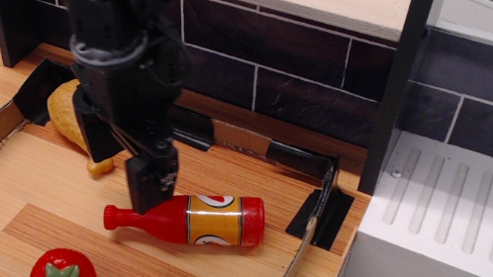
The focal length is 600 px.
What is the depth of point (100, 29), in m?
0.296
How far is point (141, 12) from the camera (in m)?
0.291
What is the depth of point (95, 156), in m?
0.403
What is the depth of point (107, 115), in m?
0.340
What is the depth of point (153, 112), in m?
0.341
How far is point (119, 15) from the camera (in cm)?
28.8
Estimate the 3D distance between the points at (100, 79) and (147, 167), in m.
0.054
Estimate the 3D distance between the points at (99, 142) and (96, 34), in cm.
11.0
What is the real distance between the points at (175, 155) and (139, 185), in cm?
2.7
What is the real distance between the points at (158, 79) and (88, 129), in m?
0.072
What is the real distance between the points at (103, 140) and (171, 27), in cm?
10.5
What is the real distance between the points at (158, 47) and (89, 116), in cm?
7.8
